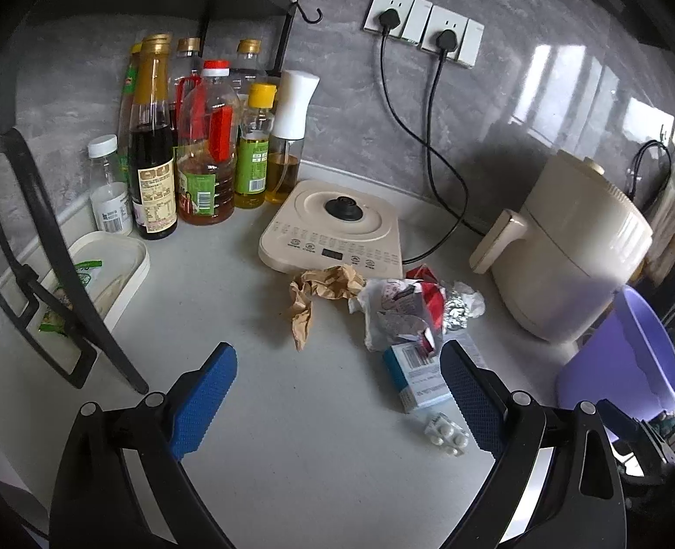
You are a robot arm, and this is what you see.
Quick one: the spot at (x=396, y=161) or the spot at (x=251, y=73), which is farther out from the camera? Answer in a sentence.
I'd go with the spot at (x=396, y=161).
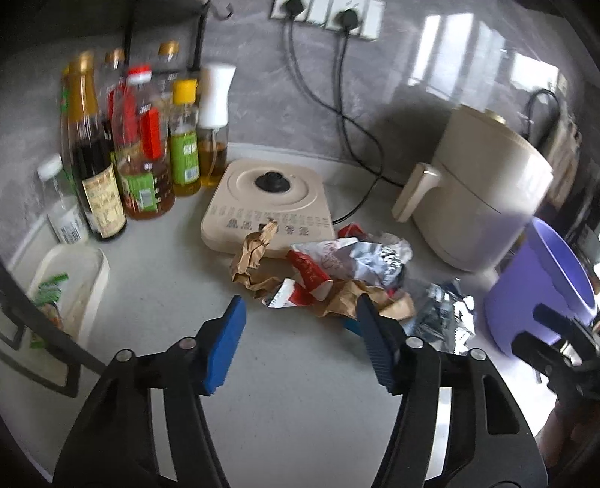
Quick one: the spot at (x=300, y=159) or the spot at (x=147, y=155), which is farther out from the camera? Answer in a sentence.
I'd go with the spot at (x=300, y=159).
